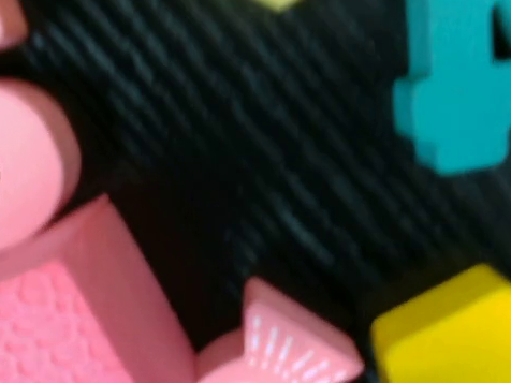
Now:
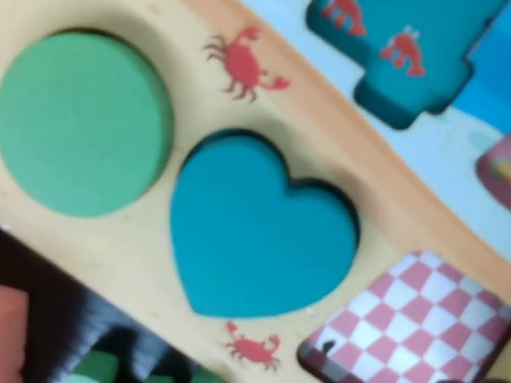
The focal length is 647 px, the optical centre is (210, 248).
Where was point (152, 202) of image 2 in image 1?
out of view
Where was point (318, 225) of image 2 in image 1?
out of view
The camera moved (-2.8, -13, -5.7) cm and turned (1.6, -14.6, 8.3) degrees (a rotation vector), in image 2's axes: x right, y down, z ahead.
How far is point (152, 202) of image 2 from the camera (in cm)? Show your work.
Match in image 1: out of view, so can't triangulate
Depth: about 10.0 cm
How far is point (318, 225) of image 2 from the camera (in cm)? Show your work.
Match in image 1: out of view, so can't triangulate
Depth: about 9.2 cm
